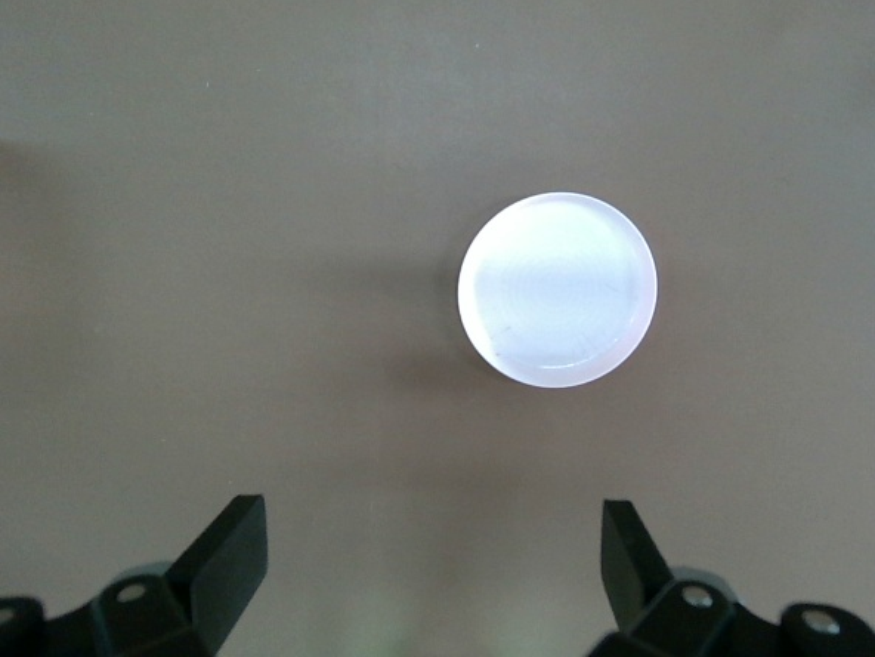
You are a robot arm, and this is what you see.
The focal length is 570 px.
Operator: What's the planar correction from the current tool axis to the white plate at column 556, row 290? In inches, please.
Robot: right by 3.6 inches, up by 1.1 inches
